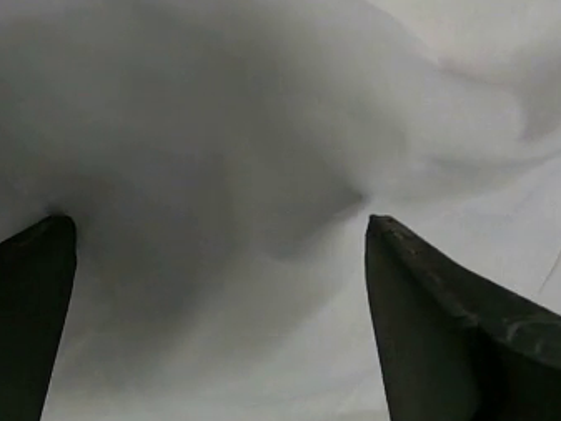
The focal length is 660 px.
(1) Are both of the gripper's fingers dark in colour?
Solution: Yes, both are dark
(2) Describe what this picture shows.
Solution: A close-up of pale, wrinkled cloth in soft shadow, with two dark gripper fingers reaching in from the lower left and lower right.
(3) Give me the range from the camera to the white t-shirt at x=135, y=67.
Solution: Roughly 0.123 m from the viewpoint.
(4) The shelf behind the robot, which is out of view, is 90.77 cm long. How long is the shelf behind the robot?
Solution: 90.77 cm
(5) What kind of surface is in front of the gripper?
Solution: Soft, rumpled fabric
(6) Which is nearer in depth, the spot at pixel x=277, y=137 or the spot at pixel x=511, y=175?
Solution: Pretty sure it's the spot at pixel x=277, y=137.
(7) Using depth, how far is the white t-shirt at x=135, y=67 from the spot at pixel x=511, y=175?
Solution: They're about 0.108 m apart.
